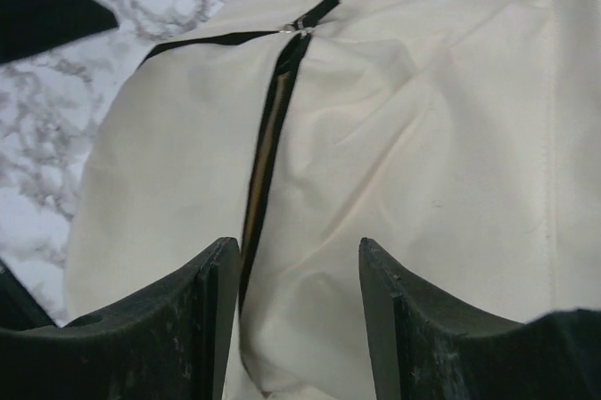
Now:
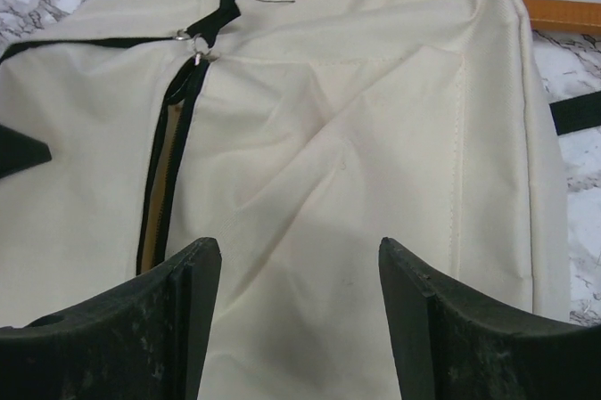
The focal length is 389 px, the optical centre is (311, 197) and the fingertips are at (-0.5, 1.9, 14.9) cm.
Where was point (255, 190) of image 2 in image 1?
[349, 133]
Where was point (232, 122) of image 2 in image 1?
[328, 86]
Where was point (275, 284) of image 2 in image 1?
[369, 212]
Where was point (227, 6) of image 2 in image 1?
out of view
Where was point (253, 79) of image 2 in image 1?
[348, 51]
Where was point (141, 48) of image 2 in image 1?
[254, 41]
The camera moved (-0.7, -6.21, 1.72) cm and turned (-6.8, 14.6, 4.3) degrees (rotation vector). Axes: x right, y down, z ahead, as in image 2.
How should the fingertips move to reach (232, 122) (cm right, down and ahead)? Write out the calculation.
Same point in image 1: (328, 86)
Lens distortion: small
Corrected for the turn = (328, 86) rotated by (6.8, -14.6, -4.3) degrees = (215, 33)
Disparity in y = 33 − 122 = -89 px
Pixels from centre = 33 − 197 = -164 px
Depth = (focal length × move down − pixels from centre × move ahead) / disparity = (389 × (-6.21) − (-164) × 1.72) / (-89) = (-2415.69 − (-282.08)) / (-89) = -2133.61 / (-89) = 24.0 cm
Right of the camera = (x − centre x) × depth / focal length = (232 − 311) × 24.0 / 389 = -4.9 cm
Down from the camera = (y − centre y) × depth / focal length = (122 − 197) × 24.0 / 389 = -4.6 cm
From the fingertips = (right, down, depth) − fingertips = (-4.9, -4.6, 24.0) − (-0.5, 1.9, 14.9) = (-4.4, -6.5, 9.1) cm
Between the fingers? no
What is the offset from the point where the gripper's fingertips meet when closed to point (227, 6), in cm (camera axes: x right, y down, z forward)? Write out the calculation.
Same point in image 1: out of view, so can't triangulate
Depth by eye ≈ 26.8 cm
Right of the camera = (x − centre x) × depth / focal length = (227 − 311) × 26.8 / 389 = -5.8 cm
Down from the camera = (y − centre y) × depth / focal length = (6 − 197) × 26.8 / 389 = -13.2 cm
From the fingertips = (right, down, depth) − fingertips = (-5.8, -13.2, 26.8) − (-0.5, 1.9, 14.9) = (-5.3, -15.1, 11.9) cm
Between the fingers? no
